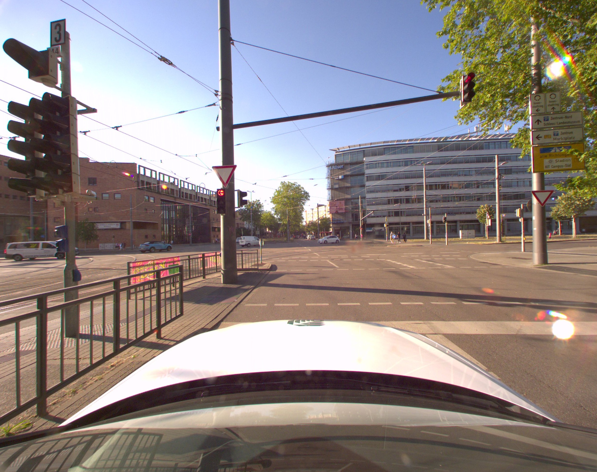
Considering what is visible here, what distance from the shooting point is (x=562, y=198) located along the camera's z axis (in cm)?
2675

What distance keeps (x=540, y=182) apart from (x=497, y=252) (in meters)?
63.2

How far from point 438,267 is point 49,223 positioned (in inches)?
2978

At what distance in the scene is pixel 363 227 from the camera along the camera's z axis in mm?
66804

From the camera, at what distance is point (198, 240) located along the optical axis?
72117 mm

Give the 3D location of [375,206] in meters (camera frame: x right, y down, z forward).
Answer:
(19.33, -7.40, 59.60)

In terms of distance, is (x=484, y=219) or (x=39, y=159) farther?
(x=484, y=219)

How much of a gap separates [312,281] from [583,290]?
7302 millimetres

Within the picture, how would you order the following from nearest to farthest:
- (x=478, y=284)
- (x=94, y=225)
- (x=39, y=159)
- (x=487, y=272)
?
(x=39, y=159)
(x=478, y=284)
(x=487, y=272)
(x=94, y=225)

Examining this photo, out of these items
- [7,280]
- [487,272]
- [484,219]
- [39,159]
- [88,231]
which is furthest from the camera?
[88,231]

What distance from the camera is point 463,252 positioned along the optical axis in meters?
17.0

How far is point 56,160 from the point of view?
125 inches

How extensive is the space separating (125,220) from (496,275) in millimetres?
66412

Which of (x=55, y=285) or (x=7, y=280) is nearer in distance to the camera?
(x=55, y=285)

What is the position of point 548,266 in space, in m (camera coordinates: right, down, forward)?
(10.68, 1.36, 9.71)

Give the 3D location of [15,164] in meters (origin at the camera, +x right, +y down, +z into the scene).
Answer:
(-4.21, -1.02, 3.27)

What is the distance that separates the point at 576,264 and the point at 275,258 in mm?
15113

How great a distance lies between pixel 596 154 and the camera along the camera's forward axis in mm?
8853

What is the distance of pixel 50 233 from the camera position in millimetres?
50870

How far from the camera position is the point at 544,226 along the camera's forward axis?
190 ft

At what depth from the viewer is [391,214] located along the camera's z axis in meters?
59.1

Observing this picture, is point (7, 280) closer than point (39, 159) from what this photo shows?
No

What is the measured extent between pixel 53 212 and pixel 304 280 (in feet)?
234
